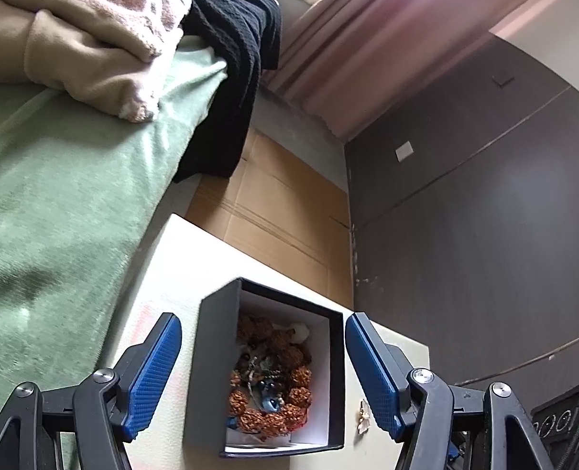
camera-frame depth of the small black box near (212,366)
16.6 centimeters

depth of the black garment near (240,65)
47.8 centimeters

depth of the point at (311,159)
136.7 centimeters

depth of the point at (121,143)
23.4 centimeters

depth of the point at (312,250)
106.7 centimeters

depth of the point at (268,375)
20.1 centimeters

